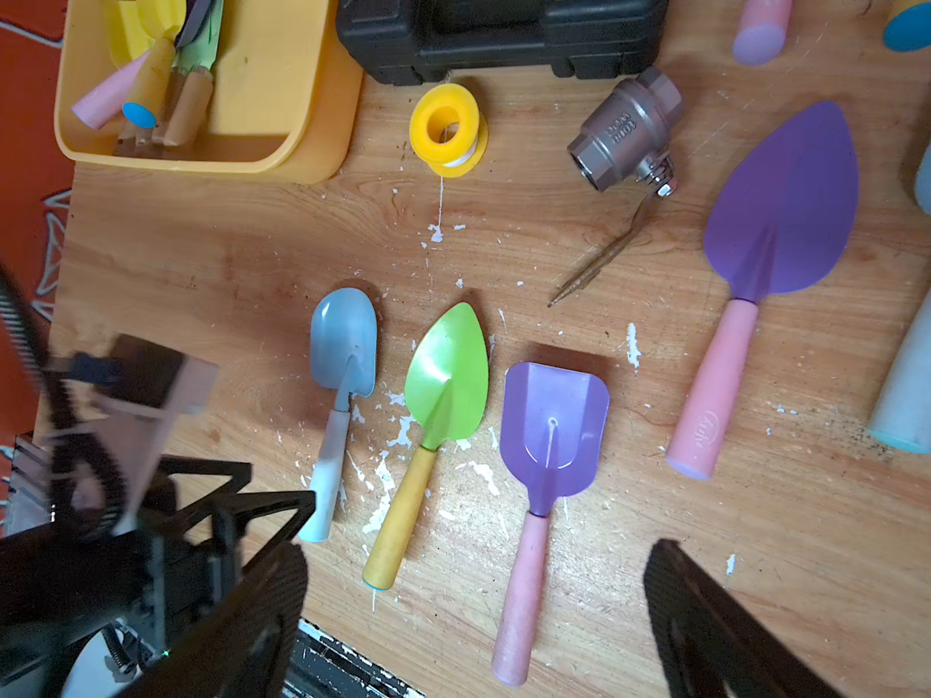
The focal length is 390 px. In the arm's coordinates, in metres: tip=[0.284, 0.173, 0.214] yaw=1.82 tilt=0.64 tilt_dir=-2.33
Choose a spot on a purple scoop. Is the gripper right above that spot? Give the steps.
Purple scoop: pixel (556, 401)
Where the gripper would land: (579, 438)
Offset right in the image: about -0.015 m
Offset up in the image: about 0.023 m
Image right, in the arm's axes = (cos(yaw), sin(yaw)) = (cos(1.82), sin(1.82)) = (-0.247, 0.969)
Image up, in the arm's axes = (-sin(yaw), cos(yaw)) = (-0.969, -0.247)
Move = offset right * image right + offset up * image up = -0.015 * (-0.247, 0.969) + 0.023 * (-0.969, -0.247) = (-0.019, -0.020) m
New position = tip + move = (0.284, 0.173) + (-0.019, -0.020) = (0.265, 0.153) m
Length of the move = sqrt((-0.019)^2 + (-0.020)^2) = 0.028 m
Lined up (within 0.02 m)? 0.028 >= 0.02, so no
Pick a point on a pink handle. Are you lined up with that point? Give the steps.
Pink handle: pixel (704, 420)
Where the gripper would land: (579, 438)
Offset right in the image: about 0.073 m
Offset up in the image: about 0.018 m
Image right, in the arm's axes = (cos(yaw), sin(yaw)) = (cos(1.82), sin(1.82)) = (-0.247, 0.969)
Image up, in the arm's axes = (-sin(yaw), cos(yaw)) = (-0.969, -0.247)
Move = offset right * image right + offset up * image up = 0.073 * (-0.247, 0.969) + 0.018 * (-0.969, -0.247) = (-0.035, 0.066) m
New position = tip + move = (0.284, 0.173) + (-0.035, 0.066) = (0.249, 0.239) m
Length of the move = sqrt((-0.035)^2 + 0.066^2) = 0.075 m
Lined up (within 0.02 m)? 0.075 >= 0.02, so no
